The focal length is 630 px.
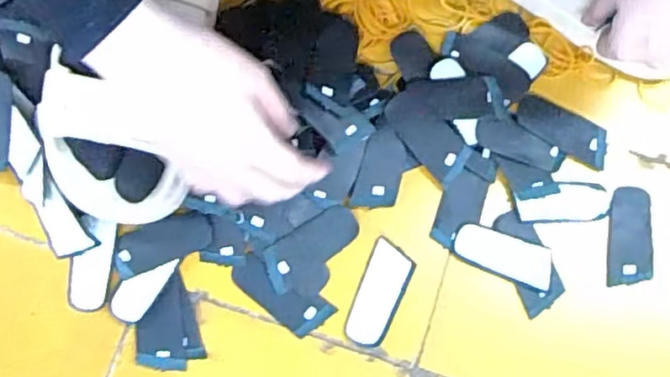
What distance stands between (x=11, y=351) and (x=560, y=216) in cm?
39.9

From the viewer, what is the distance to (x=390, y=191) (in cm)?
46.1

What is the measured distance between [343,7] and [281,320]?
0.772 ft

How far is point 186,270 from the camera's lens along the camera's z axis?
1.451 ft

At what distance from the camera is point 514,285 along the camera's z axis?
1.486ft

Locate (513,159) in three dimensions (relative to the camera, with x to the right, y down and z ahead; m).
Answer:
(0.132, -0.022, 0.469)

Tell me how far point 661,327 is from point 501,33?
245 mm

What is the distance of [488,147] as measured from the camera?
469 millimetres

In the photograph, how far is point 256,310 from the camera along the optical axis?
443mm

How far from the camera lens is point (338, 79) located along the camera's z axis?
17.63 inches

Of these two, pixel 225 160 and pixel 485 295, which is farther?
pixel 485 295

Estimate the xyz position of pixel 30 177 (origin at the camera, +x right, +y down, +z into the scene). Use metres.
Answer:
(-0.211, -0.008, 0.435)

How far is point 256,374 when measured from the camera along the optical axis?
0.438m

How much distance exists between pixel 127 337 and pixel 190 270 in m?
0.063

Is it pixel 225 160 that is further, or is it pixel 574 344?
pixel 574 344

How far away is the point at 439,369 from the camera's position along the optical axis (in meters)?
0.441

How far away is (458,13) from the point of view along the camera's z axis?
1.602 feet

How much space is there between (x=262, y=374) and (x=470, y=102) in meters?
0.247

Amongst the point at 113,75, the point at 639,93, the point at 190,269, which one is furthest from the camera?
the point at 639,93

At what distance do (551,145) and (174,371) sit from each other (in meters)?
0.317

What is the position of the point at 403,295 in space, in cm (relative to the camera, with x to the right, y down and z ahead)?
(4.9, 7.6, 45.1)

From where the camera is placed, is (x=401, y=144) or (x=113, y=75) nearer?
(x=113, y=75)

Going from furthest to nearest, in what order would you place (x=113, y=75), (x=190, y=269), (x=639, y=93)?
(x=639, y=93) → (x=190, y=269) → (x=113, y=75)
